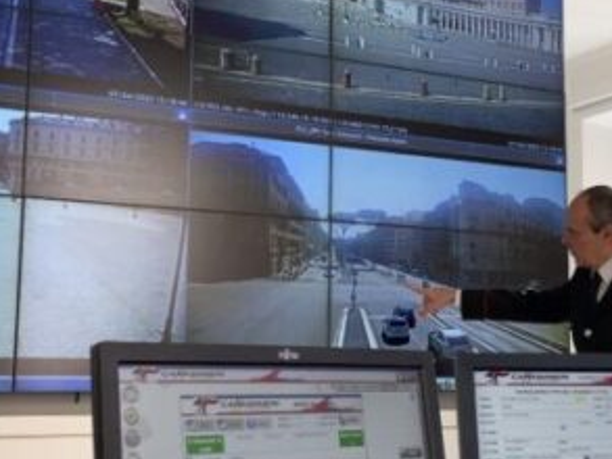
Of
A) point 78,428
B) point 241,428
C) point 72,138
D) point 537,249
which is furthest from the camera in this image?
point 537,249

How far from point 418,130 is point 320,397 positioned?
8.09ft

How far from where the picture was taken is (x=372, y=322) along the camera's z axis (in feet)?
12.1

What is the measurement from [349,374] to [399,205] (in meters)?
2.34

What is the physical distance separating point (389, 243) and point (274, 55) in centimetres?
72

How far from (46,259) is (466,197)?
4.56 feet

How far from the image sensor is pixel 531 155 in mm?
3866

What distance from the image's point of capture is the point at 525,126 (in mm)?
3862

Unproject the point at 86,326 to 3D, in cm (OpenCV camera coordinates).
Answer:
(-62, 28, 328)

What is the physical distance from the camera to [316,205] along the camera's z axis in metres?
3.62

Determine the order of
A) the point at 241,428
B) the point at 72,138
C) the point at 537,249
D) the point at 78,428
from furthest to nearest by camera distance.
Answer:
the point at 537,249, the point at 72,138, the point at 78,428, the point at 241,428

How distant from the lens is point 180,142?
344cm

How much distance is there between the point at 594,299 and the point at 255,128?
51.9 inches

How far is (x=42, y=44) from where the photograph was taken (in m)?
3.26

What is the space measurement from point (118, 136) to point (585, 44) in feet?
25.1

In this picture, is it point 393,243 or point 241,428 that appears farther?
point 393,243

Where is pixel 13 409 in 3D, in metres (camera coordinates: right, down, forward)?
(-0.79, 0.49, 3.18)

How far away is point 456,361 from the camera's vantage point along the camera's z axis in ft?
4.78

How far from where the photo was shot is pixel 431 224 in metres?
3.73

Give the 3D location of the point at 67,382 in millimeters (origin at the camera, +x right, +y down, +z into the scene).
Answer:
(-651, 421, 3180)

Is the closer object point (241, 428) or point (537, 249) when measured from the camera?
point (241, 428)

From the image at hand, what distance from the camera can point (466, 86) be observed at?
3798 mm
